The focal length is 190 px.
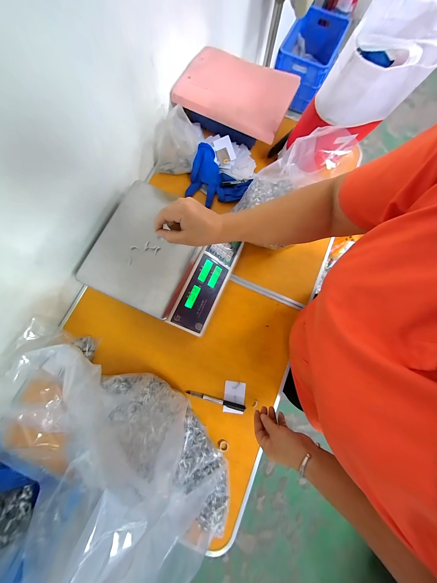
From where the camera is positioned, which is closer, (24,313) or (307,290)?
(24,313)

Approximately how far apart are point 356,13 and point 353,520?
2180 millimetres

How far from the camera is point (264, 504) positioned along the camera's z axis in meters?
1.057

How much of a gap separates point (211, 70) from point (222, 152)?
0.674 feet

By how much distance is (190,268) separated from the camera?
46.7 cm

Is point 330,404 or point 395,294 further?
point 330,404

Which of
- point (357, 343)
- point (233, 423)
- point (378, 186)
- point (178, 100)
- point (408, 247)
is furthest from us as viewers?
point (178, 100)

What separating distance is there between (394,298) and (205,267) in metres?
0.379

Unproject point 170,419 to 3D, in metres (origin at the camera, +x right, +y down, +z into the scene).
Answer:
(-0.106, 0.284, 0.431)

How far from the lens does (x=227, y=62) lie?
1.828 ft

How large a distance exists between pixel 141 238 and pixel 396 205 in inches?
17.72

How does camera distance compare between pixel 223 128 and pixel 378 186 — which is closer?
pixel 378 186

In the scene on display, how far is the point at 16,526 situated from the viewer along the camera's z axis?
0.458 metres

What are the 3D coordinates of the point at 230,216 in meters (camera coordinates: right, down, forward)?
(0.020, -0.122, 0.315)

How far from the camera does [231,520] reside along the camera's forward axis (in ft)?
1.415

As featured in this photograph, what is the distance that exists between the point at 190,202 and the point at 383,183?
0.769 ft

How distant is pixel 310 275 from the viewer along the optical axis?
566mm

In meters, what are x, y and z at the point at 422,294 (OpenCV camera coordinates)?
(0.156, 0.003, 0.149)

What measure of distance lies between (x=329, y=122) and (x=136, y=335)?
0.680m

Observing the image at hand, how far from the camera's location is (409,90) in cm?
37.6

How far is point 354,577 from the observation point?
104.4 centimetres

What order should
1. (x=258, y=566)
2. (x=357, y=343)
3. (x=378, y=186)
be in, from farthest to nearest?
(x=258, y=566), (x=378, y=186), (x=357, y=343)

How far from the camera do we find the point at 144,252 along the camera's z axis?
45.1 centimetres
